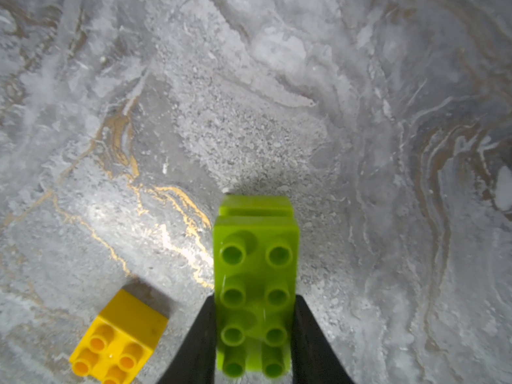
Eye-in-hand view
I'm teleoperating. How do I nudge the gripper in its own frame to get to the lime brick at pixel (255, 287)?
left by 0.001 meters, up by 0.019 meters, back by 0.005 meters
